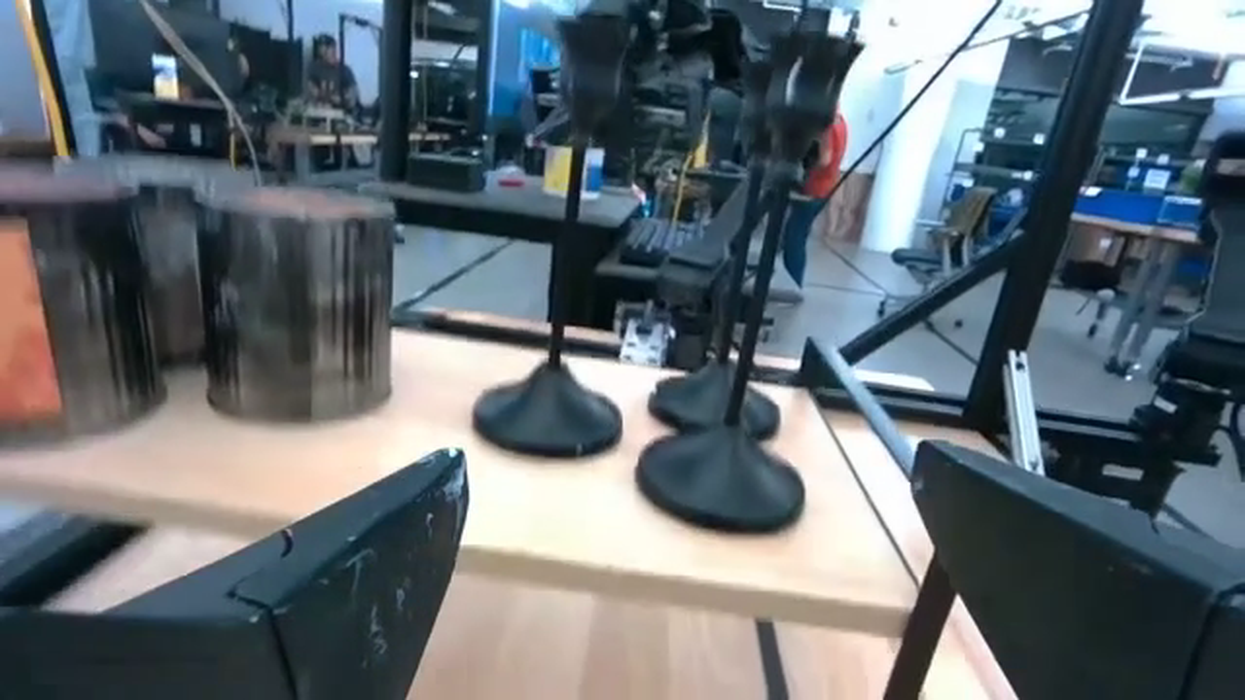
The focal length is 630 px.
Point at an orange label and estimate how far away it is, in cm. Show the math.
Location: (28, 366)
Edges: (31, 251), (31, 419)
Apparent size = 419 - 251 = 168 px
Physical size ≈ 5.8 cm
Depth = focal length × physical size / apparent size = 630 × 5.8 / 168 = 21.8 cm
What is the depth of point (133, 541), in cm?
39.0
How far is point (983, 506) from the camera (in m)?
0.088
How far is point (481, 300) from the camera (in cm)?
316.5
